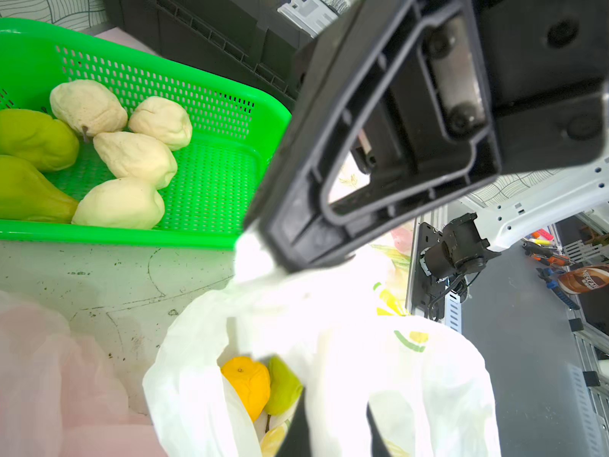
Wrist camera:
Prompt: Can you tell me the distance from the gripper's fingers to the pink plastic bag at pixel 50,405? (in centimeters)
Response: 25.1cm.

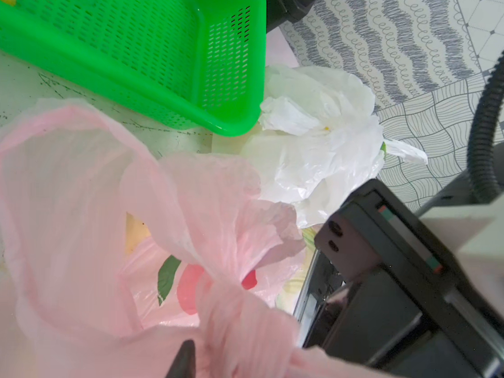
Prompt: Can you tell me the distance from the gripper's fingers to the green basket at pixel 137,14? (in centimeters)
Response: 39.2cm.

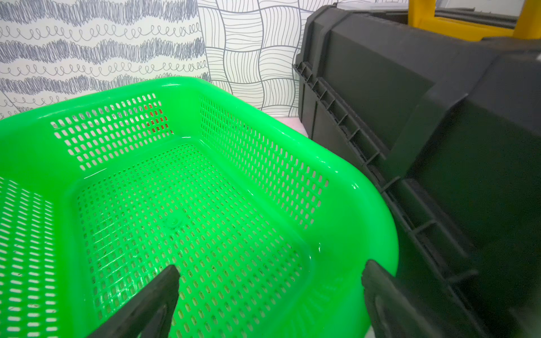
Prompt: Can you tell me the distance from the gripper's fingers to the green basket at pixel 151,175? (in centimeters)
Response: 26.5cm.

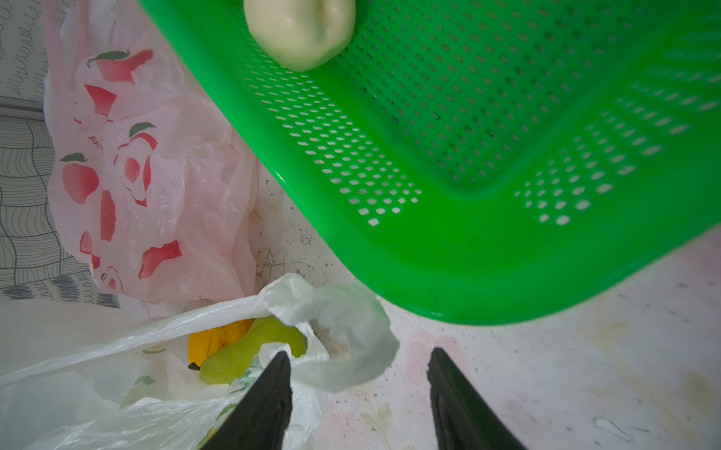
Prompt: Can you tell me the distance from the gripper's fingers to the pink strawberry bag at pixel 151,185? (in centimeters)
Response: 24.5cm.

